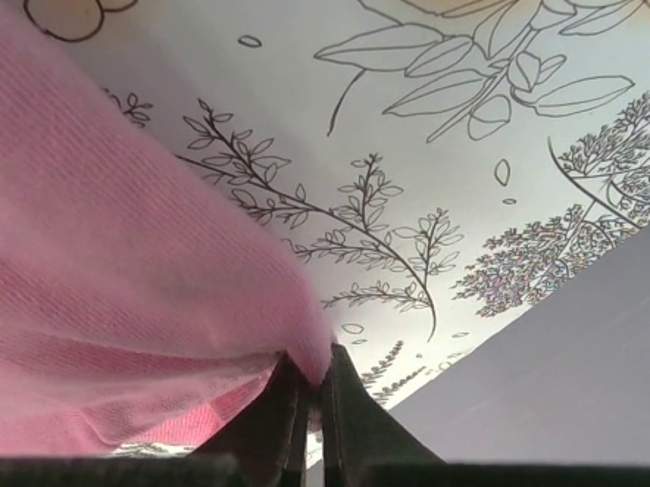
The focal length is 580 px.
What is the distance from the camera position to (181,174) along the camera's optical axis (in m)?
0.091

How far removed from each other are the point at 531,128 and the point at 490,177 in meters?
0.013

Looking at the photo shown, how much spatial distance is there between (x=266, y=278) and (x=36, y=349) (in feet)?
0.155

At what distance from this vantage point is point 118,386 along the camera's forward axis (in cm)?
12.8

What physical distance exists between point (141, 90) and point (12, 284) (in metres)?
0.041

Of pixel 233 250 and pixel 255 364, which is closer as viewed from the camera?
pixel 233 250

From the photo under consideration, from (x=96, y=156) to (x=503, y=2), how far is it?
0.063 meters

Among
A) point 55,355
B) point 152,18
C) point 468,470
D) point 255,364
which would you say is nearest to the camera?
point 468,470

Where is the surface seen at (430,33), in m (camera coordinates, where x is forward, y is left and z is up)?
(0.087, -0.015, 0.031)

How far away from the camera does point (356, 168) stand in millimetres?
105

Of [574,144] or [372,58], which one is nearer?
[372,58]

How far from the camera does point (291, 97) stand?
88 millimetres

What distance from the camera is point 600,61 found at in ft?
0.335

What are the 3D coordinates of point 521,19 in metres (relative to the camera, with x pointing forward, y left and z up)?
(0.090, -0.030, 0.034)

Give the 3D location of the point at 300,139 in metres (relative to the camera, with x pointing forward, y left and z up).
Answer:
(0.095, 0.004, 0.017)

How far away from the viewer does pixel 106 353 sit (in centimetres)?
11.9

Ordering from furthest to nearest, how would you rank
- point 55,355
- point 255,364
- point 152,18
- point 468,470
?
point 255,364 > point 55,355 > point 152,18 > point 468,470

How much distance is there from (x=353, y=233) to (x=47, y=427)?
0.294 ft

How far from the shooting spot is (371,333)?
161mm

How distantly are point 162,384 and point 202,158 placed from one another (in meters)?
0.064

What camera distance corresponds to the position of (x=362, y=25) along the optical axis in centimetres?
8.2

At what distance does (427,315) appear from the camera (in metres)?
0.163

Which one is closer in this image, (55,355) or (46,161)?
(46,161)
